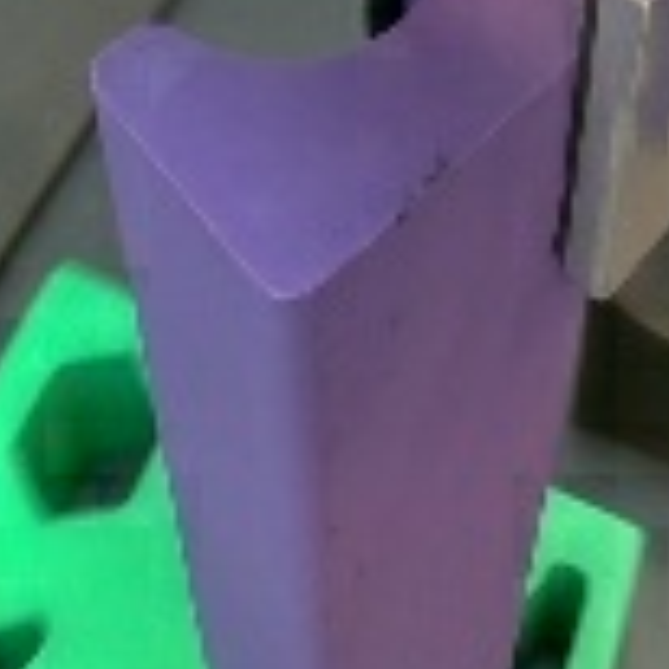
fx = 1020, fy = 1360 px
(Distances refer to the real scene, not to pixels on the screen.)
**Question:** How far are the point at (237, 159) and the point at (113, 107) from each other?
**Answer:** 16 mm

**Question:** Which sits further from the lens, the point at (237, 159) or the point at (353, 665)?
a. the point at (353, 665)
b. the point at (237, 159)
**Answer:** a

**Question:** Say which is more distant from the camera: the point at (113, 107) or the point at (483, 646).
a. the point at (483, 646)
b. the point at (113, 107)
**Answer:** a

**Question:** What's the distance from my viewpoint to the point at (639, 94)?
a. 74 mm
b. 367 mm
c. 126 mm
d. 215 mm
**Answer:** c

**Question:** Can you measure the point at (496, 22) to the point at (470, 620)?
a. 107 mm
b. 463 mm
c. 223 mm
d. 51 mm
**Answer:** a

